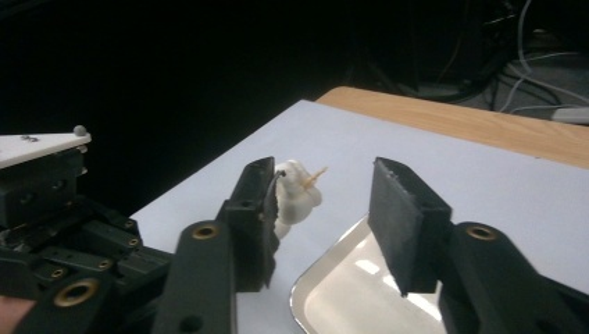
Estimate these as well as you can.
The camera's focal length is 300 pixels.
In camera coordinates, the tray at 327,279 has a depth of 28.3cm.
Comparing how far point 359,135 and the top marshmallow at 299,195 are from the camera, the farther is point 359,135.
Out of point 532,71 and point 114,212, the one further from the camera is point 532,71.
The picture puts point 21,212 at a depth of 17.2cm.
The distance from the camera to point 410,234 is 7.7cm.
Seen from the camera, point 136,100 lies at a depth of 92.3cm.
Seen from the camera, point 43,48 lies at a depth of 77.0cm.
